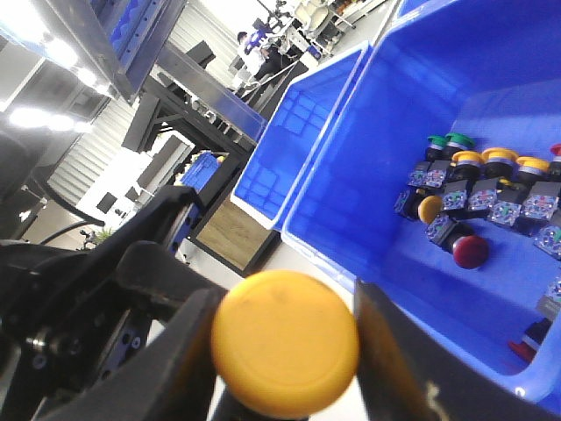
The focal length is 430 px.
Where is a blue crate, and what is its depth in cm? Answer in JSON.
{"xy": [314, 98], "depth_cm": 104.8}
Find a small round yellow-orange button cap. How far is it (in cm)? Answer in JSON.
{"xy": [285, 337], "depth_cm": 9.8}
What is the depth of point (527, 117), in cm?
49.6
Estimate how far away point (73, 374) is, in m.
0.144
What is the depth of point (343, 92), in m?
0.633
